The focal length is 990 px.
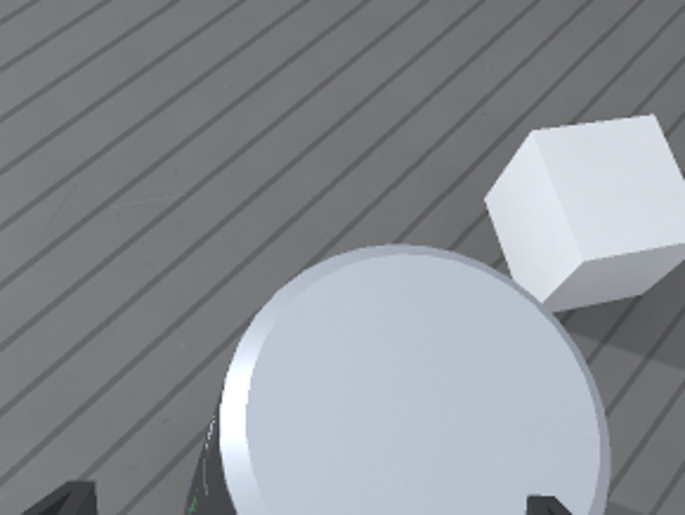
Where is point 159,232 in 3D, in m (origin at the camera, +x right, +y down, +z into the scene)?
(-0.055, -0.008, 0.305)

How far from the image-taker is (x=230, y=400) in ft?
0.578

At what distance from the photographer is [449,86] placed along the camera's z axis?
1.152ft

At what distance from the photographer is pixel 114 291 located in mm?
294

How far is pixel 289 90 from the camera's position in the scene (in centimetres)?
33.6

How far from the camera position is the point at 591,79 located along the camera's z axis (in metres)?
0.366

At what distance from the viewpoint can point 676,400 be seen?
0.317m

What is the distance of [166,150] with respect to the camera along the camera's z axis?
31.7cm

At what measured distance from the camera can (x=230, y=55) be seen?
33.7cm
